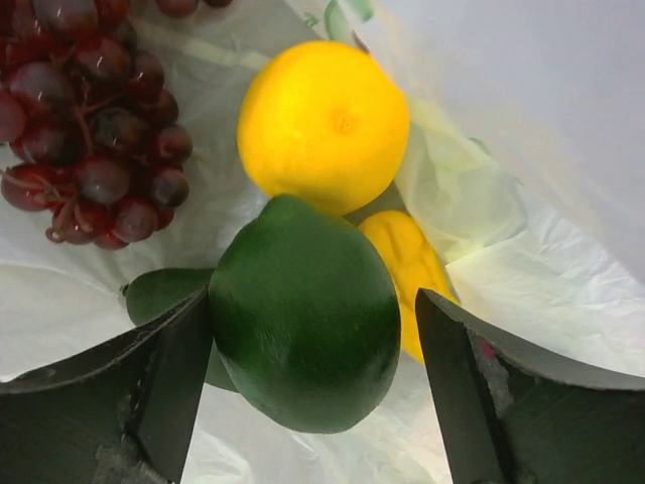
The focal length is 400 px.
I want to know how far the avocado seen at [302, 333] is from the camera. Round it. 4 in.
